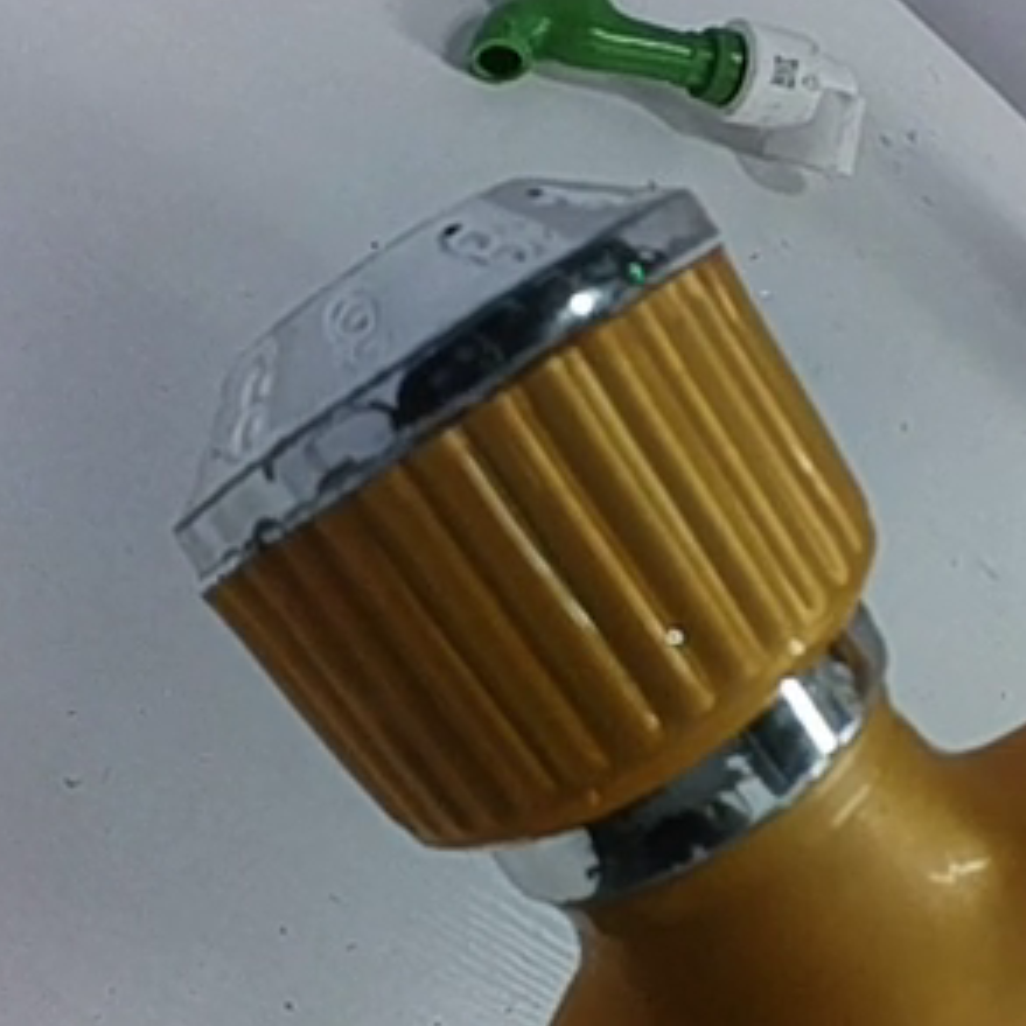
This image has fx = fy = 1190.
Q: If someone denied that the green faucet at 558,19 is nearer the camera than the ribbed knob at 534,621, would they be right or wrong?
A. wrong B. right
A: B
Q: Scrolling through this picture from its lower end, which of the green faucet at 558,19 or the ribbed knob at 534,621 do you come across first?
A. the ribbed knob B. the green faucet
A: A
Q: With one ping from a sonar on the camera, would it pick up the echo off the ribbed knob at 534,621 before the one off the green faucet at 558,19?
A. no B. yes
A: B
